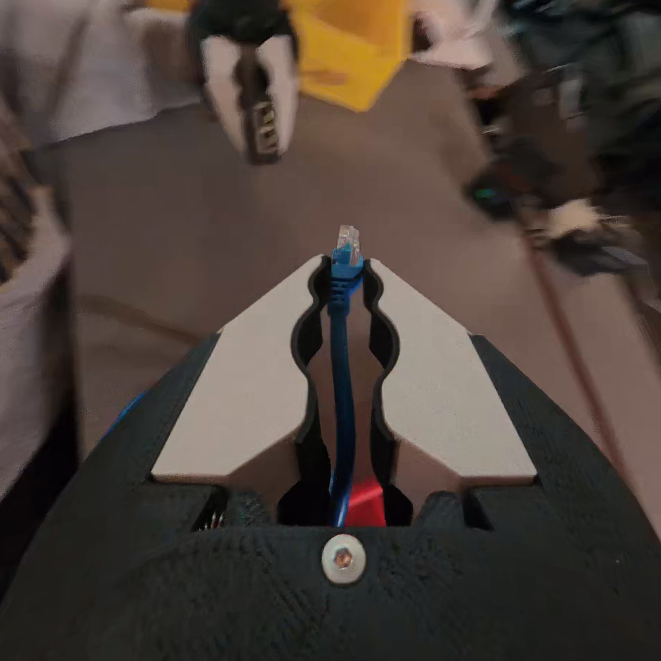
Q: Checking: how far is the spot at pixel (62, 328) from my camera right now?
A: about 36.0cm
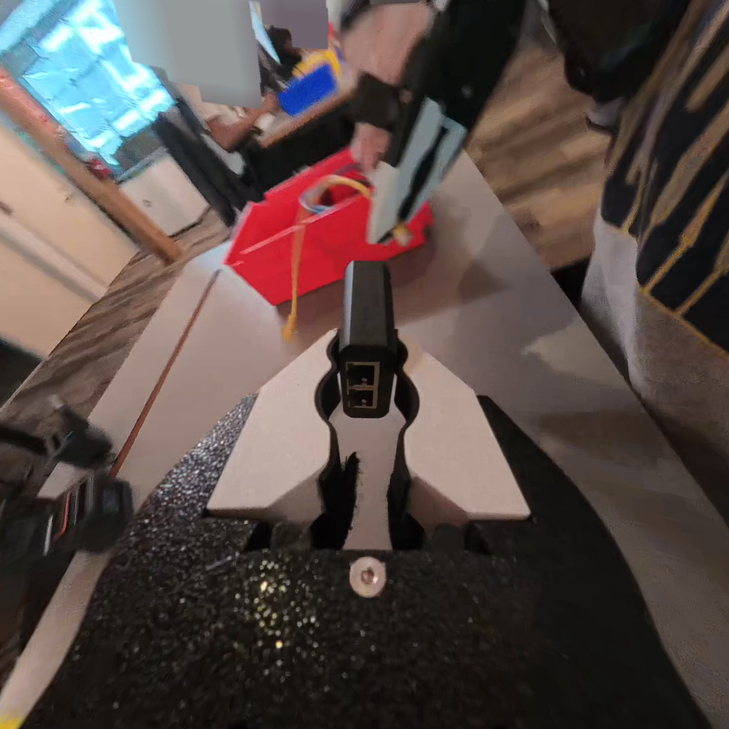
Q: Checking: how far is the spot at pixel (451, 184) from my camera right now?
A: about 51.3cm
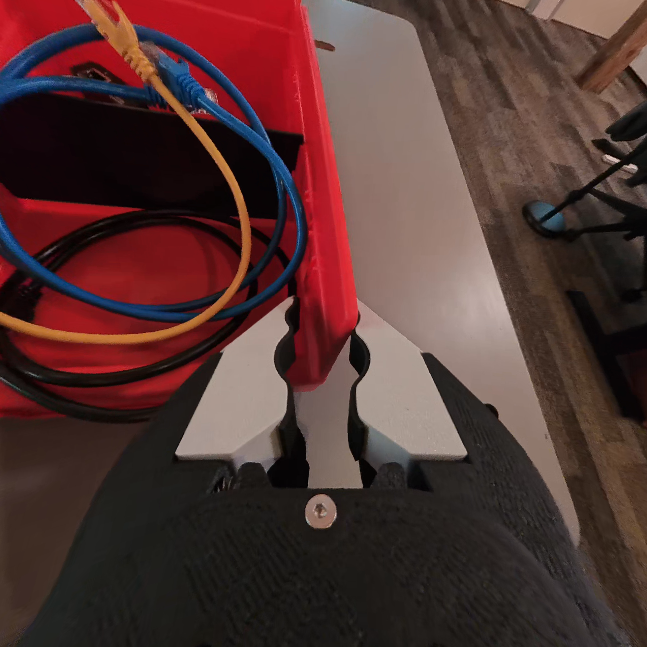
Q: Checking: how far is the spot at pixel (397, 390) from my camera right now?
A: about 8.0cm
